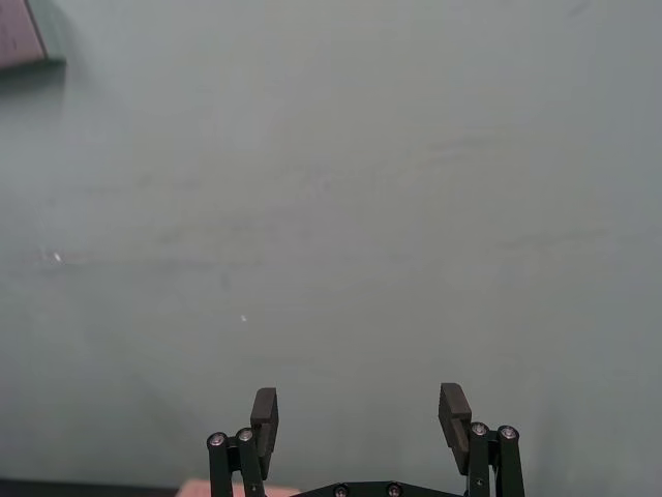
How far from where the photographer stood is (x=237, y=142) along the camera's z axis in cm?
58.2

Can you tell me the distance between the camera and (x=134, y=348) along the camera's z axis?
75.3cm

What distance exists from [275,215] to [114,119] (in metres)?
0.279

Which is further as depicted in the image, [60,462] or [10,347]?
[60,462]

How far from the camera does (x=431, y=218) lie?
57.2cm

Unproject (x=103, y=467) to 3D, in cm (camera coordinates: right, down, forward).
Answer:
(-51.4, 47.3, 89.8)

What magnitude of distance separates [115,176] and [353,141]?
0.379 meters

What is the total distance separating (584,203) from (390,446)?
0.510 m

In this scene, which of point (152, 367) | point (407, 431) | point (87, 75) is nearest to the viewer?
point (87, 75)

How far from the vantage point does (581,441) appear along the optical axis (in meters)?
0.654

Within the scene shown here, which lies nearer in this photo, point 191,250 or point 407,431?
point 191,250

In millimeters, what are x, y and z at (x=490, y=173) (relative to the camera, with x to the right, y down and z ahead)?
(206, -108, 538)

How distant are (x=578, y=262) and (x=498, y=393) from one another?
24.4 centimetres

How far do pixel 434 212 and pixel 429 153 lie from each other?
0.081 m

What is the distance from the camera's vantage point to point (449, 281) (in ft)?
1.965

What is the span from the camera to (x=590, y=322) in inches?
22.98

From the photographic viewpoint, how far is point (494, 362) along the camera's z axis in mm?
632

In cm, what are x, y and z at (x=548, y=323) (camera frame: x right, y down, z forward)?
(31.4, 10.1, 59.5)

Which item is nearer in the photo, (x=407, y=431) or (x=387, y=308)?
(x=387, y=308)

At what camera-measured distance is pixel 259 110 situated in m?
0.561

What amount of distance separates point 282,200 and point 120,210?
0.275m

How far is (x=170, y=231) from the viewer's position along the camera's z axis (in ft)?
2.140

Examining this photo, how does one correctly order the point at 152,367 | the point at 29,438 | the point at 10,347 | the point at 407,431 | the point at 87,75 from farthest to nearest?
the point at 29,438 > the point at 10,347 > the point at 152,367 > the point at 407,431 > the point at 87,75
